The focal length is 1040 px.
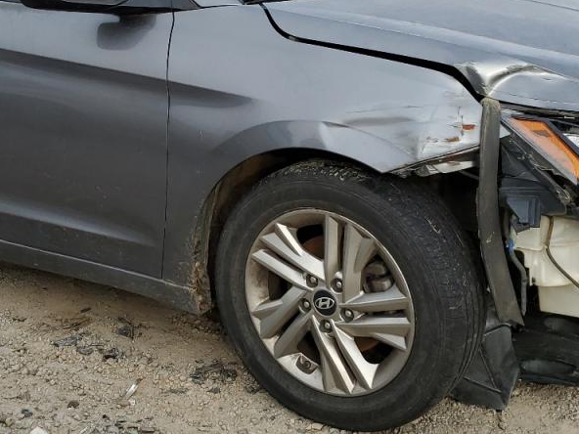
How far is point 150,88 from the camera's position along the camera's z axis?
3150 mm

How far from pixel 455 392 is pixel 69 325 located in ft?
4.97

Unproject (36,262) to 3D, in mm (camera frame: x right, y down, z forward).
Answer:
(-882, 160, 3594)

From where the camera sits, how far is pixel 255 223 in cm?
304

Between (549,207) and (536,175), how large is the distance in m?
0.09

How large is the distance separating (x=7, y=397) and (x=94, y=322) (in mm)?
612

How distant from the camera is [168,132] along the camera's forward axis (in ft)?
10.3

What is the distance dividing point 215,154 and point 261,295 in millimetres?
445

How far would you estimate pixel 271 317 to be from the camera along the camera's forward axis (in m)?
3.11

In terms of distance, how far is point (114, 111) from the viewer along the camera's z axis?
321 centimetres

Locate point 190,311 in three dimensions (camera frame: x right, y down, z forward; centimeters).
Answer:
(-32, 30, 335)

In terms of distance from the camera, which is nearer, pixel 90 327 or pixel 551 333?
pixel 551 333

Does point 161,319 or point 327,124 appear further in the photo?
point 161,319

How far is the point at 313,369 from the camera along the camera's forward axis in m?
3.15

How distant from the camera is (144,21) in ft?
10.5

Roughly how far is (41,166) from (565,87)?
168 cm

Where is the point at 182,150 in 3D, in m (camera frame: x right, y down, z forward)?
(-0.32, -0.20, 3.12)

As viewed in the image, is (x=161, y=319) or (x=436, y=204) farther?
(x=161, y=319)

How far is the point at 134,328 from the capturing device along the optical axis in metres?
3.83

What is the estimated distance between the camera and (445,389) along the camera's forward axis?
2.92 metres

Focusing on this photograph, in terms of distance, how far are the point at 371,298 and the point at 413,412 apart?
0.34 metres
